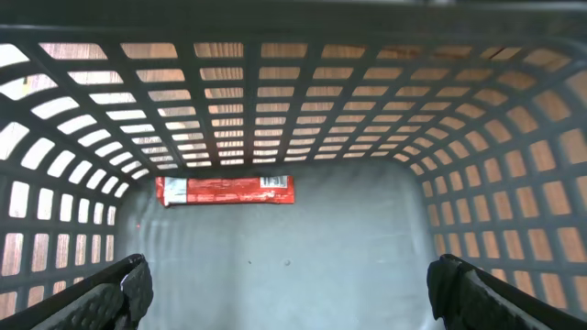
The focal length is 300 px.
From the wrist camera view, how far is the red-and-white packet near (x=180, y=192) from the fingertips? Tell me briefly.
26.6 centimeters, roughly.
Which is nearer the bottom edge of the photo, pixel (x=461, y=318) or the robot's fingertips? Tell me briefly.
Pixel (x=461, y=318) is closer to the bottom edge than the robot's fingertips.
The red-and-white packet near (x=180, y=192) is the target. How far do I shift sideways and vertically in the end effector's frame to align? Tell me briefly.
Shift 12.7 centimeters to the left and 9.9 centimeters down.
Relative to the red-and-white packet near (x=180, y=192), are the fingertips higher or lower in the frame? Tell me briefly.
In the frame, the fingertips appear lower than the red-and-white packet near (x=180, y=192).
